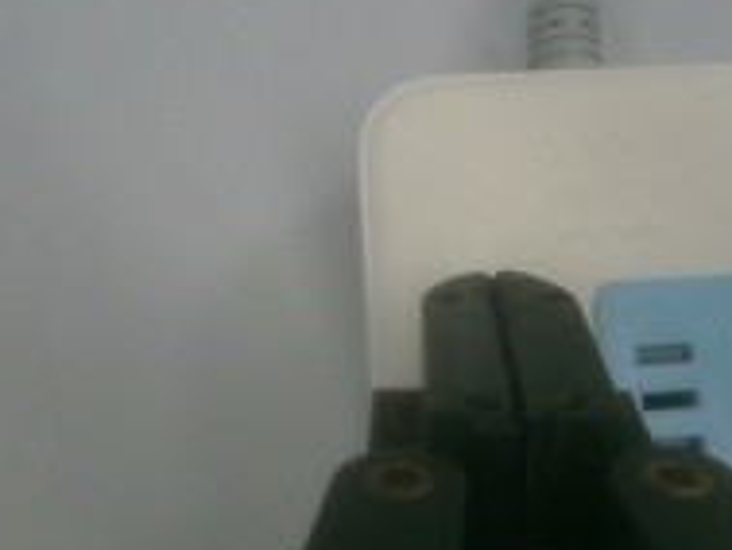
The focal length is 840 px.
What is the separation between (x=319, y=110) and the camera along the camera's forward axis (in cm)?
15.5

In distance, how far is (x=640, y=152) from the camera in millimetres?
122

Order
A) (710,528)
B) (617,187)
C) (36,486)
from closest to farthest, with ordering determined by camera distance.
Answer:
(710,528) < (617,187) < (36,486)

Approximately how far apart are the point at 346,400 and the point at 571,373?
0.068m

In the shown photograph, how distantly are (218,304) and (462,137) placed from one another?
0.053m

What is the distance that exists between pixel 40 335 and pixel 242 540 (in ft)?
0.160

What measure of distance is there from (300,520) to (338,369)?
0.026m

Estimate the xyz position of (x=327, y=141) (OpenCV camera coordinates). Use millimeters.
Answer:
(-7, -24, 154)

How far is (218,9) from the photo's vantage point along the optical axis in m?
0.159

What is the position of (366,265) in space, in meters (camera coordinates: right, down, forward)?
(0.000, -0.001, 0.122)

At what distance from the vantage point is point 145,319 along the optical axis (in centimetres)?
14.7

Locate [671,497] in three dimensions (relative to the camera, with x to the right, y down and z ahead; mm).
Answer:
(26, 19, 68)

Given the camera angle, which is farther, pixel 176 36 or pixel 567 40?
pixel 176 36

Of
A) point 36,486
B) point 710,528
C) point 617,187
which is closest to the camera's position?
point 710,528

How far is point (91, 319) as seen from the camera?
14.7cm

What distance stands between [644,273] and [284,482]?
0.067 metres

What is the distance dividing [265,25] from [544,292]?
85 millimetres

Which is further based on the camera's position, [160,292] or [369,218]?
[160,292]

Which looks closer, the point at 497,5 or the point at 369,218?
the point at 369,218

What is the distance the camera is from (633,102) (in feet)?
0.405

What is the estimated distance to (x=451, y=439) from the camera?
2.99 inches

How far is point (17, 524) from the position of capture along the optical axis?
0.458 ft

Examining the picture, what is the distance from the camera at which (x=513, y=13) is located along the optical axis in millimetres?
159
